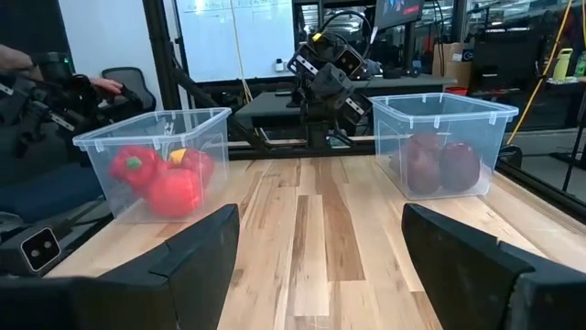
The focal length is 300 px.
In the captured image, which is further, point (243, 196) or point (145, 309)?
point (243, 196)

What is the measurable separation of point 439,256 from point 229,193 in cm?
53.5

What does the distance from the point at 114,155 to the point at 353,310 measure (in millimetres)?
396

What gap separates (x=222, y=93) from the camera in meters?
3.378

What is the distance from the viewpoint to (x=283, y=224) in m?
0.470

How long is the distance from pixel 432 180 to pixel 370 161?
0.216m

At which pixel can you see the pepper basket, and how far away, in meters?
[157, 165], 0.450 meters

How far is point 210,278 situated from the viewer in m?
0.078

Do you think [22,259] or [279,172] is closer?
[22,259]

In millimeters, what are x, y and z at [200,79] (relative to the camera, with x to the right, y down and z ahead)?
(-1094, -975, 3331)

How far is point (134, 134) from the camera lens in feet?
1.864

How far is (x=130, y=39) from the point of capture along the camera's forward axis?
129.47 inches

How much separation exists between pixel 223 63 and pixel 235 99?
40.3cm

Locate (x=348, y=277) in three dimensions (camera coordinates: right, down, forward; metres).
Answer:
(0.059, 0.131, 0.348)

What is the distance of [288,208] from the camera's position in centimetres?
51.4

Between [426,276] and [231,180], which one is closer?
[426,276]

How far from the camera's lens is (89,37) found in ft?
10.503

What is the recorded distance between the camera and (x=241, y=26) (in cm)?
308.8
